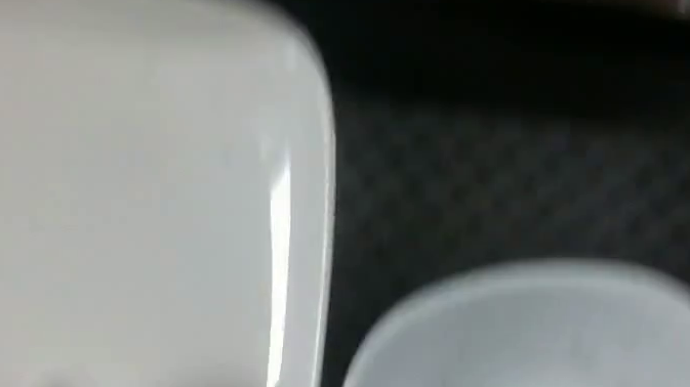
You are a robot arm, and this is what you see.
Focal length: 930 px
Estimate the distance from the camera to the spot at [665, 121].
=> Approx. 29.7 centimeters.
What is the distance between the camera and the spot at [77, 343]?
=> Approx. 29.1 centimeters.
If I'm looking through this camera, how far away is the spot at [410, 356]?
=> Approx. 27.3 centimeters.
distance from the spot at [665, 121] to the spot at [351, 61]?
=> Approx. 10.3 centimeters.
